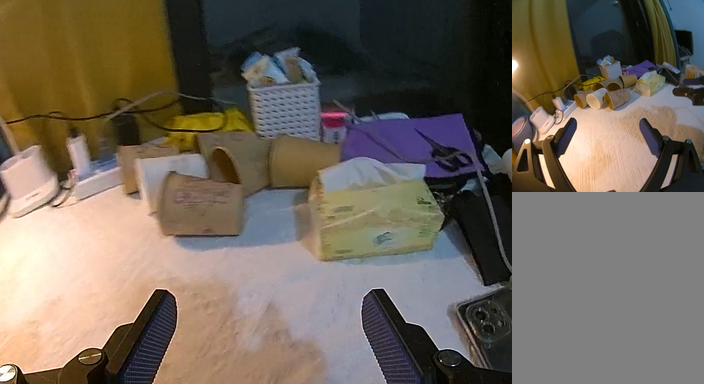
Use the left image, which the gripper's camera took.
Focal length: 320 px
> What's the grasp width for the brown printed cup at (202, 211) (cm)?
6cm
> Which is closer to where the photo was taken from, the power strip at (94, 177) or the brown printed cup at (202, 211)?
the brown printed cup
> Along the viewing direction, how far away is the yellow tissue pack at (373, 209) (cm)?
28cm
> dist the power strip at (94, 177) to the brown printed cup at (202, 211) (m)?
0.24m
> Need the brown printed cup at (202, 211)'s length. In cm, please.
9cm
